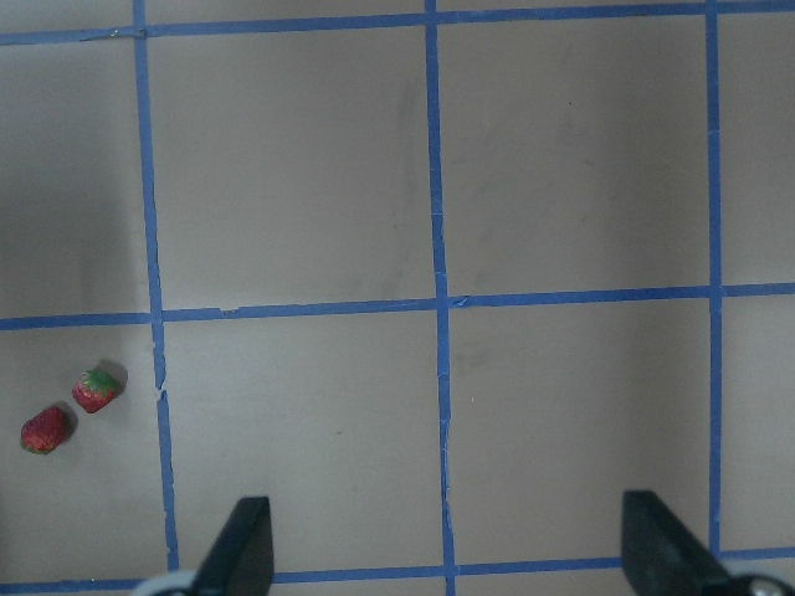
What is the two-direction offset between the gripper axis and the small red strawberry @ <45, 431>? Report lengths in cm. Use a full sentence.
To line the gripper up with the small red strawberry @ <45, 431> in its own frame, it should move 30.5 cm left and 8.2 cm down.
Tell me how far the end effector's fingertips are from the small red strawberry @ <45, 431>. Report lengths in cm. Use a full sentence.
Distance from the claw tips to the small red strawberry @ <45, 431> is estimated at 43.6 cm.
